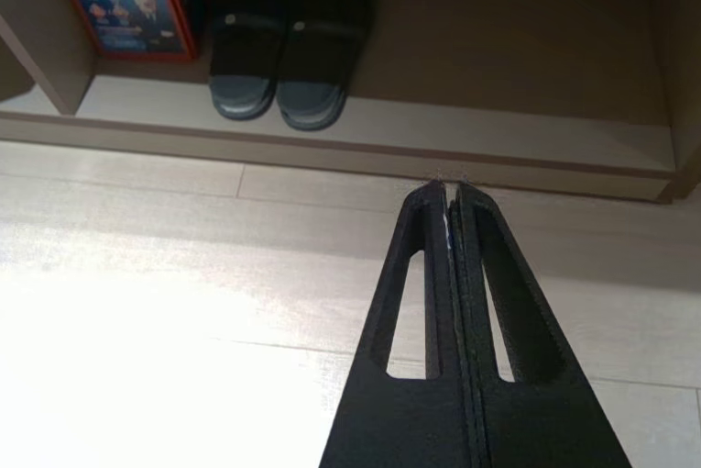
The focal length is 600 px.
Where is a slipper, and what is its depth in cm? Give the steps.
Pixel: (331, 24)
Endpoints: (288, 39), (358, 58)
Span in pixels = sqrt((358 - 288)^2 + (58 - 39)^2) = 73 px
Real span: about 9.7 cm
Distance = focal length * real span / span in pixels = 600 * 9.7 / 73 = 79.7 cm
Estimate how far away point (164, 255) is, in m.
0.770
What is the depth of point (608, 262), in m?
0.773
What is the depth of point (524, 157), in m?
0.756
